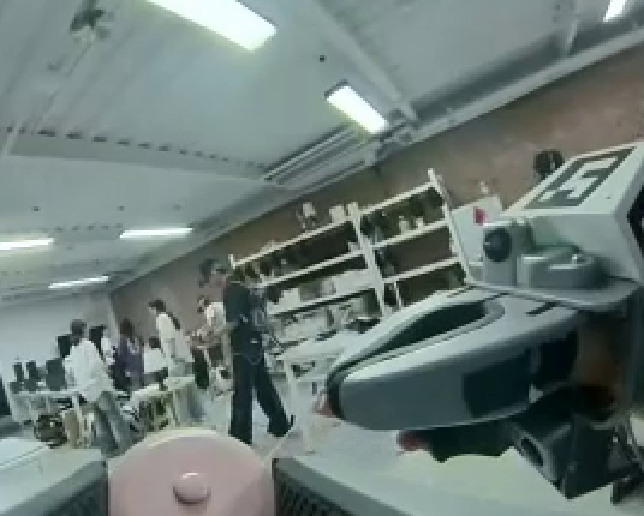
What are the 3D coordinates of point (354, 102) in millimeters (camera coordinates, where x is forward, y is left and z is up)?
(2920, -303, 1237)

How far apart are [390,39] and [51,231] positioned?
4110mm

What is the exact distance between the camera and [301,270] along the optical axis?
480.3 cm

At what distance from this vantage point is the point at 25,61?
1.393 m

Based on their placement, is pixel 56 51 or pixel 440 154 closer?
pixel 56 51

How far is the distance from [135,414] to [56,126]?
10.241 feet

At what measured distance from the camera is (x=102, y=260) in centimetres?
417.5

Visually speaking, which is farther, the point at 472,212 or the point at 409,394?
the point at 472,212

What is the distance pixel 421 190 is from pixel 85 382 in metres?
4.047

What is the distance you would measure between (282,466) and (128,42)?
7.671 feet

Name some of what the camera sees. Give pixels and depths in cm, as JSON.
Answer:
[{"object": "tape measure", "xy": [191, 505], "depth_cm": 9.5}]

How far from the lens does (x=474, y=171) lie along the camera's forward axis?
420.8 cm

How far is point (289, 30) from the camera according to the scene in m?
2.292

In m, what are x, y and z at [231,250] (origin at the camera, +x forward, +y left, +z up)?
(5.252, 1.300, 0.118)

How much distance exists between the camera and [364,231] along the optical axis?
447.1 centimetres

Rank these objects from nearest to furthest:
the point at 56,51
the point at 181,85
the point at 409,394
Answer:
1. the point at 409,394
2. the point at 56,51
3. the point at 181,85

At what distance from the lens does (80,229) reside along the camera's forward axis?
3.829 metres

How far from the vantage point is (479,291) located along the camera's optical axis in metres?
0.206
